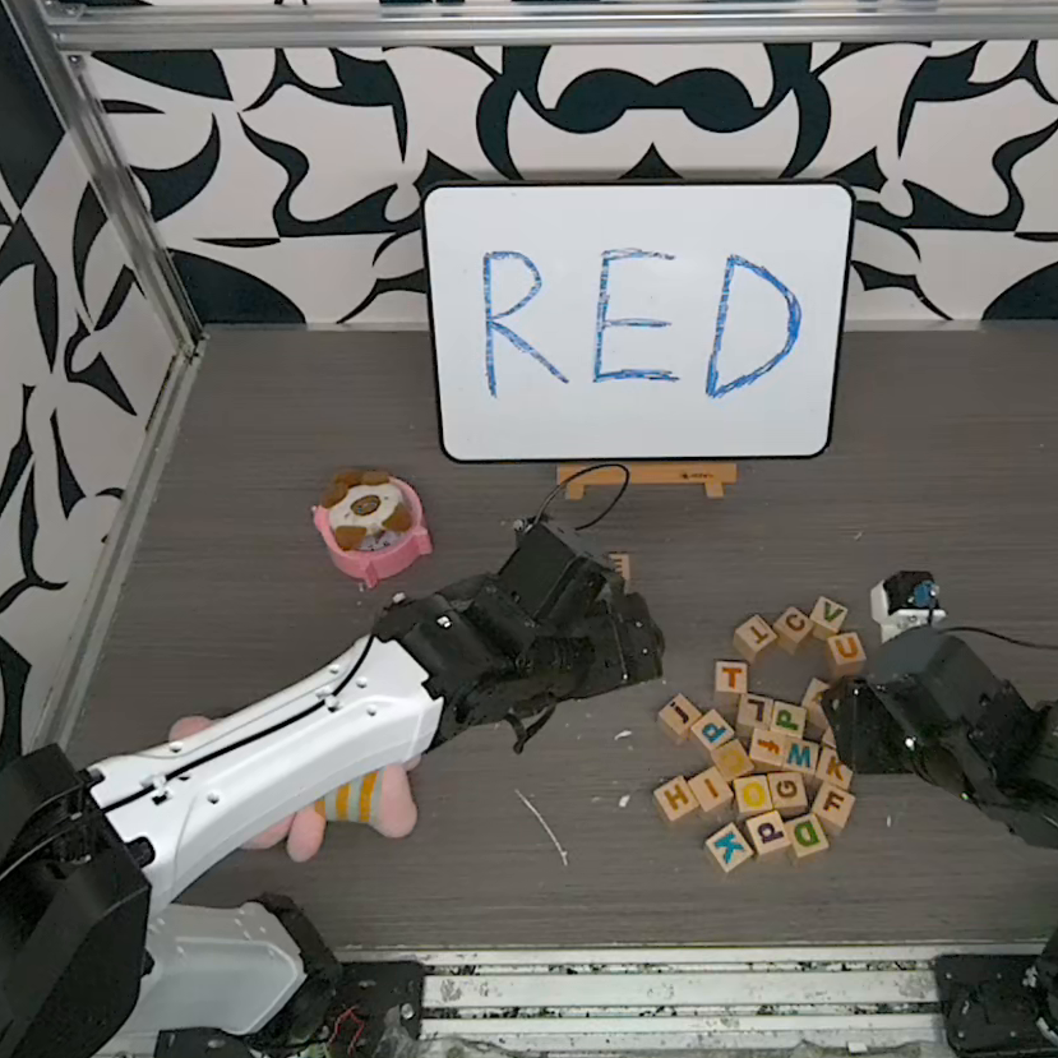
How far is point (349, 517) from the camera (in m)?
0.963
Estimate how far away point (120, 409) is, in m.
1.131
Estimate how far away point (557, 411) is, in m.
1.005
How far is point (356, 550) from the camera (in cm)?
97.6
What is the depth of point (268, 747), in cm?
48.9
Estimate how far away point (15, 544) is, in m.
0.934
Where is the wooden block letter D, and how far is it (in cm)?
(807, 839), 81.5 cm
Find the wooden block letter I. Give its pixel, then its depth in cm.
(710, 790), 84.2 cm
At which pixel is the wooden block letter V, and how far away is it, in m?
(827, 618), 0.948 m
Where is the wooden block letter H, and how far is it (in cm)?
(677, 795), 84.0 cm
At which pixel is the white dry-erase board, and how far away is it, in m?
(568, 319), 0.971 m
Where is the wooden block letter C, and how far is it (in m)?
(793, 627), 0.937 m
